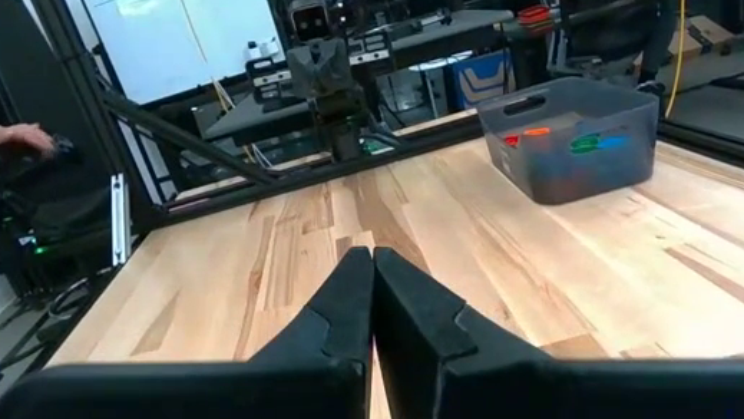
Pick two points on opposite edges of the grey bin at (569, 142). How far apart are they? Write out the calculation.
Real size ≈ 18.7 cm
Edges: (491, 159), (659, 115)
Size in pixels = √((659 - 491)² + (159 - 115)²) = 174 px
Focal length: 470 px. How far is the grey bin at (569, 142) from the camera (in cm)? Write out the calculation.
Distance from the camera = focal length × real size / size in pixels = 470 × 18.7 / 174 = 50.5 cm
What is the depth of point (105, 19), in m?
2.922
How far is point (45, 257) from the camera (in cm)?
82.4
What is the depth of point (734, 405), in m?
0.036
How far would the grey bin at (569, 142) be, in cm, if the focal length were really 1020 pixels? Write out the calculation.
Distance from the camera = focal length × real size / size in pixels = 1020 × 18.7 / 174 = 109.6 cm
